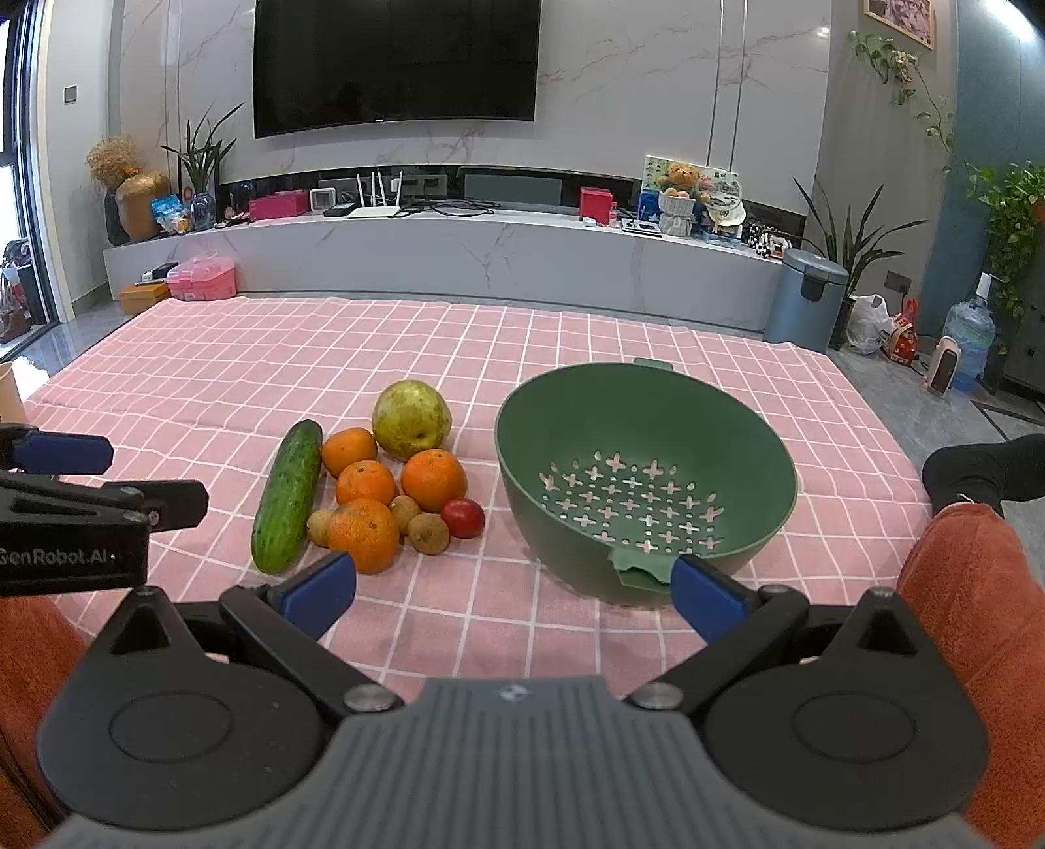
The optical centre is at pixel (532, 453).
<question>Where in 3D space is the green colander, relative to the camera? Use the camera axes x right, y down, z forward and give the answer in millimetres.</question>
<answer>(93, 21, 396)</answer>
